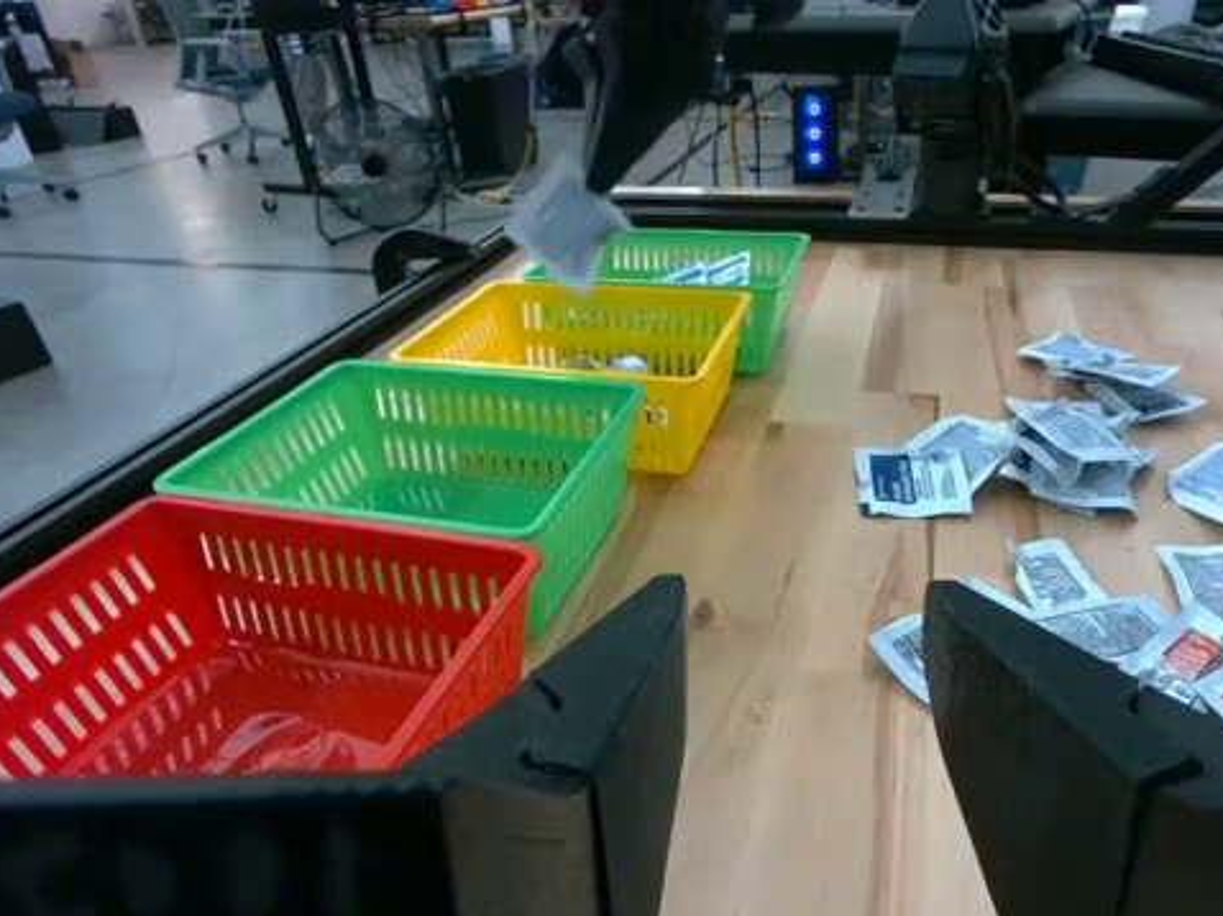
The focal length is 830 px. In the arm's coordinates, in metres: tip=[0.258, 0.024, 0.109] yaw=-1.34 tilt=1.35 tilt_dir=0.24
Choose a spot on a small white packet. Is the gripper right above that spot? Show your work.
Small white packet: at (566, 218)
Where the gripper would land: below the picture
Gap right in the picture ≈ -0.093 m
Gap up in the picture ≈ 0.315 m
Picture right, in the arm's axes = (cos(yaw), sin(yaw)) = (cos(-1.34), sin(-1.34)) = (0.229, -0.973)
Picture up, in the arm's axes = (-sin(yaw), cos(yaw)) = (0.973, 0.229)
Move = gap right × picture right + gap up × picture up = -0.093 × (0.229, -0.973) + 0.315 × (0.973, 0.229) = (0.285, 0.163) m
New position = tip + move = (0.258, 0.024) + (0.285, 0.163) = (0.543, 0.187) m
Distance to move = √(0.285² + 0.163²) = 0.328 m
Lined up (within 0.02 m)? 0.328 ≥ 0.02, so no
